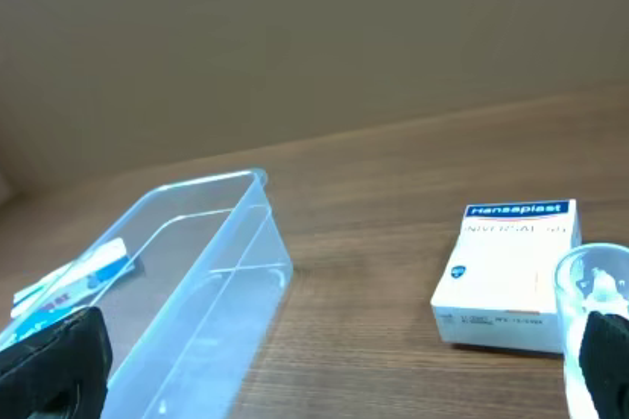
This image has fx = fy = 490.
Are the gripper fingertips closer than 40 centimeters to the white carton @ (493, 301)?
a. Yes
b. No
Answer:
a
